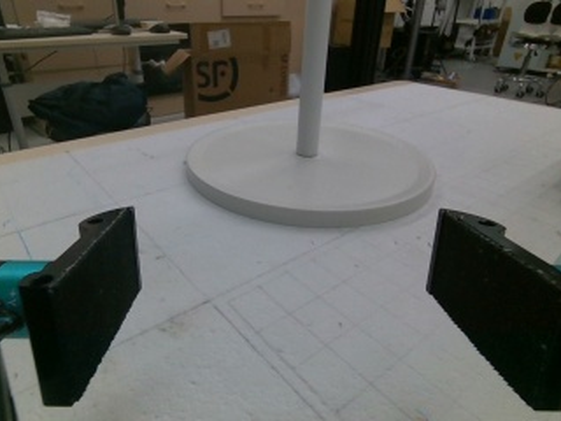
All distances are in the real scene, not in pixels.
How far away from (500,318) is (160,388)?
0.118 meters

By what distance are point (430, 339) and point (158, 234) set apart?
6.33 inches

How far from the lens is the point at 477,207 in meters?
0.291

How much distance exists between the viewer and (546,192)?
1.057 ft

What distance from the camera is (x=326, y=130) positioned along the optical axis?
403 mm

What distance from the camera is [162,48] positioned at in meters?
1.979

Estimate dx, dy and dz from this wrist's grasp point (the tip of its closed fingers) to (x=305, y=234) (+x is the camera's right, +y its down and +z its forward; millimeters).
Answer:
(15, 9, 132)

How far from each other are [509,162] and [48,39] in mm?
1609

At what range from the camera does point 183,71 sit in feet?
6.262

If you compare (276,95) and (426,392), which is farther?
(276,95)

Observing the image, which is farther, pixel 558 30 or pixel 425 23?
pixel 425 23

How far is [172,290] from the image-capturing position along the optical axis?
0.623 ft

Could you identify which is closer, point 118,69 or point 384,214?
point 384,214

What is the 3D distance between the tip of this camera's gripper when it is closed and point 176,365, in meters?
0.081

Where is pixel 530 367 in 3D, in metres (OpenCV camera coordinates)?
(0.045, 0.028, 0.073)

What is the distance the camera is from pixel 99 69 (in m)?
2.034

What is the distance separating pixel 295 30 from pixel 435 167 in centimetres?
226.3

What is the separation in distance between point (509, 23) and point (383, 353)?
4.297 metres

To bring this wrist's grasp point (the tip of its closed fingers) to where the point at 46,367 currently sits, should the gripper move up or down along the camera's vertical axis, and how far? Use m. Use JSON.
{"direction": "down", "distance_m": 0.021}

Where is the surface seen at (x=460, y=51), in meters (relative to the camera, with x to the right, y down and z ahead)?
(1.732, -1.541, 3.832)

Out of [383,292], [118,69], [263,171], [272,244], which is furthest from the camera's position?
[118,69]

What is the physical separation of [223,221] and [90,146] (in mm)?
200

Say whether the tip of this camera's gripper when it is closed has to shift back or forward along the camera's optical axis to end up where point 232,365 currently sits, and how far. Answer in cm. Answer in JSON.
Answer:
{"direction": "forward", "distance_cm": 4.0}

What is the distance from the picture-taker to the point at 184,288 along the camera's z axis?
192 mm

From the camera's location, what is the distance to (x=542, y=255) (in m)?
0.240

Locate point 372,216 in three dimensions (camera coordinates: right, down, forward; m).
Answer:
(0.060, 0.004, 0.259)

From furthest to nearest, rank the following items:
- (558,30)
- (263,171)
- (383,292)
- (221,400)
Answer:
(558,30)
(263,171)
(383,292)
(221,400)
